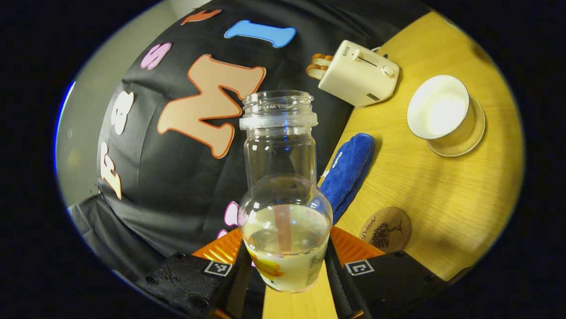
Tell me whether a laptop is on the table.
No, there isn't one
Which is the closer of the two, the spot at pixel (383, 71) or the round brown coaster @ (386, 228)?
round brown coaster @ (386, 228)
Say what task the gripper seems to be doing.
Holding or moving a clear bottle
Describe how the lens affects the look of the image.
Fisheye distortion with dark corners
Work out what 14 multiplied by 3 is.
14 multiplied by 3 is 42.
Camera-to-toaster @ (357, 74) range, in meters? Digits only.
0.24
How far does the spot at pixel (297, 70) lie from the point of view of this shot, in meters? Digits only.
0.45
